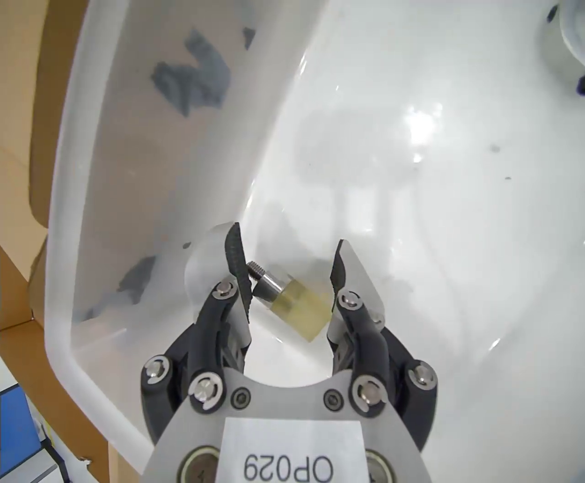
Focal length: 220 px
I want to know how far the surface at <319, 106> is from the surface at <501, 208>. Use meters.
Roughly 0.110 meters.

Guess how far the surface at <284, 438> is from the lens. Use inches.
Roughly 2.0 inches.

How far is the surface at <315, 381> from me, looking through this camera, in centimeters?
Roughly 15.6 centimeters.

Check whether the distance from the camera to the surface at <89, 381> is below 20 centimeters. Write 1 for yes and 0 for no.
1

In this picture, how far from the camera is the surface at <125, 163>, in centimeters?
Roughly 8.5 centimeters.

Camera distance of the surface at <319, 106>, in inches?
Roughly 4.9 inches.

